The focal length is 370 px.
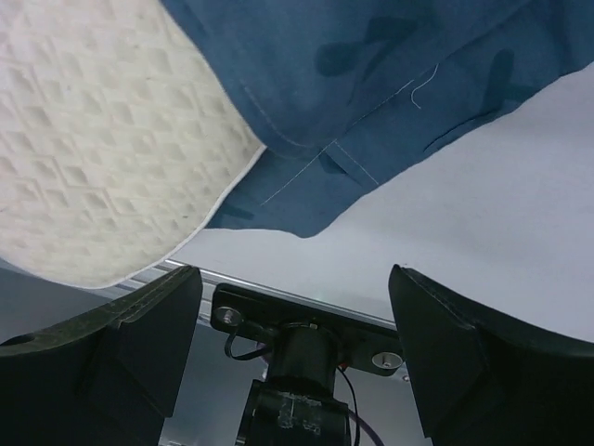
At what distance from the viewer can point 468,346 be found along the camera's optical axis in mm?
83

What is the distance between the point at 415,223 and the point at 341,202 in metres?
0.056

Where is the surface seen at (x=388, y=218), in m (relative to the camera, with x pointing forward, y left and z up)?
(0.259, -0.064, 0.007)

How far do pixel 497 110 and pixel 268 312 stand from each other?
0.814 feet

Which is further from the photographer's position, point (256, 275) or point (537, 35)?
point (256, 275)

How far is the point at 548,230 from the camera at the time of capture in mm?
244

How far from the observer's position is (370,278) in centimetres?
30.3

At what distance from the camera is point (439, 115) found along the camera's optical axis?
200 millimetres

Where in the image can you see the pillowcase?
(371, 84)

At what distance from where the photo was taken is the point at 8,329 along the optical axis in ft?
1.574

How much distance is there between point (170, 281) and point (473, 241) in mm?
219

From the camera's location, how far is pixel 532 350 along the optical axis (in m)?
0.063

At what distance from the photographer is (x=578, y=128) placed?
0.645 feet

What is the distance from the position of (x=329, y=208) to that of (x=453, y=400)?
173 mm

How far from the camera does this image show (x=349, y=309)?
33.6 centimetres

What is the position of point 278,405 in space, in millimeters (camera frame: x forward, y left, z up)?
(262, 14, -126)

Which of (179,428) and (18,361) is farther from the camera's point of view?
(179,428)

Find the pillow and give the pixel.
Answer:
(102, 139)
